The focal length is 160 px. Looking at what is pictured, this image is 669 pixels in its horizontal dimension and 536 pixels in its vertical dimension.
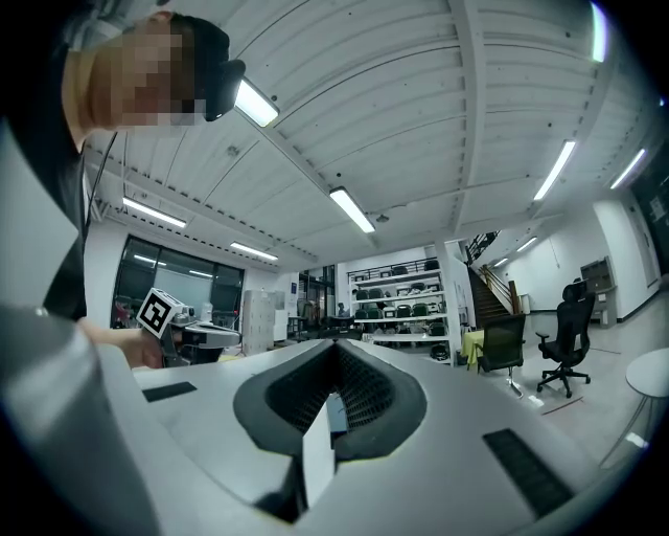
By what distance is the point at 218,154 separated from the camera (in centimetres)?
144.1

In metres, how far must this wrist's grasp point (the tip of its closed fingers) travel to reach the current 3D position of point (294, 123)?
1.909

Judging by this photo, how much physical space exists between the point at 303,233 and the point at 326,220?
773mm

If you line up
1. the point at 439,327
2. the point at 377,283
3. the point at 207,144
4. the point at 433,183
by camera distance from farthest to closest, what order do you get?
the point at 377,283 > the point at 439,327 > the point at 433,183 > the point at 207,144

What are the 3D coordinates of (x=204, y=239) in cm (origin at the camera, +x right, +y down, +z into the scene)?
(-344.0, -63.1, 341.8)

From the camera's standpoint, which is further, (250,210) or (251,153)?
(250,210)

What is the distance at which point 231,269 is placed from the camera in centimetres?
460.5

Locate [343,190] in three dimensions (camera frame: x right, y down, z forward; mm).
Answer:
(94, -864, 1760)

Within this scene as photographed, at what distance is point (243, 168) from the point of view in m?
1.715

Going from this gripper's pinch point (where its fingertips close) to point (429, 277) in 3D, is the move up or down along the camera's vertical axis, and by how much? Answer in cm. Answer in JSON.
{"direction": "down", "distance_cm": 28.1}

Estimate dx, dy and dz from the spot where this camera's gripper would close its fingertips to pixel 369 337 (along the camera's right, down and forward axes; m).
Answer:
(0.695, 1.447, 2.862)

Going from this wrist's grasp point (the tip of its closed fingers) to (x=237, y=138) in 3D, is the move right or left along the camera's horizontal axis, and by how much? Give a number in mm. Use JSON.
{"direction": "left", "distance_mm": 1080}

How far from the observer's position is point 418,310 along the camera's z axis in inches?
111.30

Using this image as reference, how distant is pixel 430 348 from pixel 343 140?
415.4 centimetres

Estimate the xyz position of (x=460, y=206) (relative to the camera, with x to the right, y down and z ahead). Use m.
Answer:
(2.210, -0.998, 2.270)

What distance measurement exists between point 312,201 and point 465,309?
5.327 metres

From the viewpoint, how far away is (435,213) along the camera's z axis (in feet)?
9.013

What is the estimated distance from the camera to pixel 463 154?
4.757ft

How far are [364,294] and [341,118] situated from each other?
10.457ft

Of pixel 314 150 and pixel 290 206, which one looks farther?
pixel 290 206

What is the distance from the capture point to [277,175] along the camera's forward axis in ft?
6.295

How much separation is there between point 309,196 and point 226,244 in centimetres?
303.9

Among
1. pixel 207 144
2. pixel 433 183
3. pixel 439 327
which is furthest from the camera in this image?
pixel 439 327

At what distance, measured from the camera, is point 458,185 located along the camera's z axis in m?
2.005

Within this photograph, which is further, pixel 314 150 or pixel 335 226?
pixel 335 226

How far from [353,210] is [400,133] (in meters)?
1.133

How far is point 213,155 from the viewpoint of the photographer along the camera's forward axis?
1.434 metres
